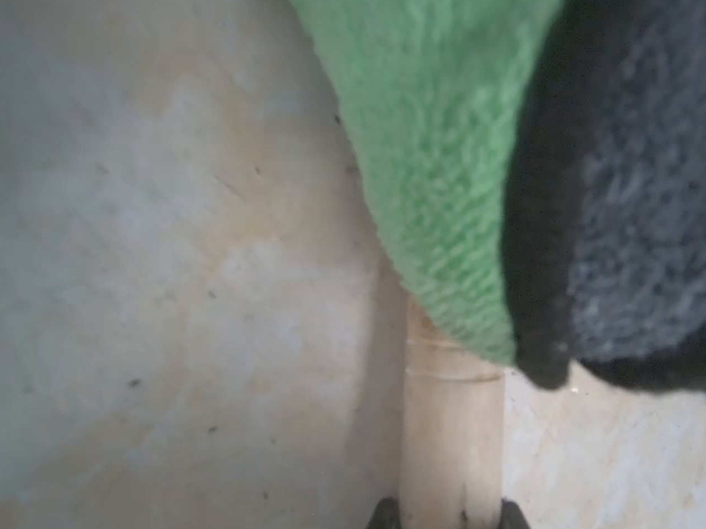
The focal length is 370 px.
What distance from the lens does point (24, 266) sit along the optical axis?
0.246ft

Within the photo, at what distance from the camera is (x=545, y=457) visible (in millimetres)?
99

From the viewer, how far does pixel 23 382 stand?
75 millimetres

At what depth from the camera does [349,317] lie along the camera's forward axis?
0.086 meters

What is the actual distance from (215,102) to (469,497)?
3.46 inches

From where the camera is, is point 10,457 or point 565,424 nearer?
point 10,457

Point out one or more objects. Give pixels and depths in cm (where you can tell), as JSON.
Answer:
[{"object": "rag", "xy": [427, 122]}, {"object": "sickle", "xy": [451, 455], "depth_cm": 7.0}]

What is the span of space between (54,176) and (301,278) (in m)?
0.042

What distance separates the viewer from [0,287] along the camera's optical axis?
0.074 meters

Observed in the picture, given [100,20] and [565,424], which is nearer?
[100,20]

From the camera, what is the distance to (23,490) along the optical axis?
0.074m

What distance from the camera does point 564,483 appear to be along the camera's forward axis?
3.97 inches

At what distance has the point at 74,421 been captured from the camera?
7.6 centimetres

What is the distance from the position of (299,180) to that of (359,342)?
0.035 metres

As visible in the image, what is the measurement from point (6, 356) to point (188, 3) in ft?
0.211

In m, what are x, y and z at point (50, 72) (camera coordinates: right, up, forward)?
(-0.047, 0.028, 0.076)

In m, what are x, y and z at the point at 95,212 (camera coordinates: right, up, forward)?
(-0.043, 0.008, 0.077)
